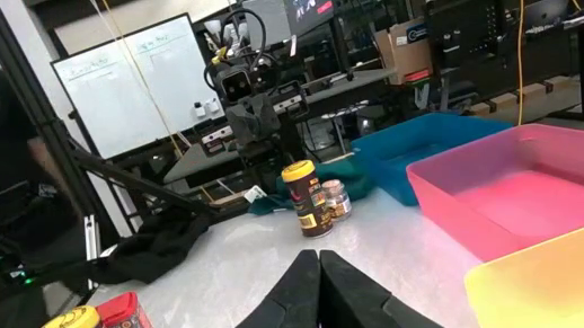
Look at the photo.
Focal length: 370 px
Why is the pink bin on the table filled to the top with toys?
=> The pink bin isn't filled with toys; it looks empty.
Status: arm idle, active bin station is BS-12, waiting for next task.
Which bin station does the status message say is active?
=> The active bin station is BS-12.
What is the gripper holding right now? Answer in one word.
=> Nothing
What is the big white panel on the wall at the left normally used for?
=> It is a whiteboard, used for writing and drawing with erasable markers.
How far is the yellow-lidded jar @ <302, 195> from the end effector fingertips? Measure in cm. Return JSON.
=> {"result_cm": 42.5}
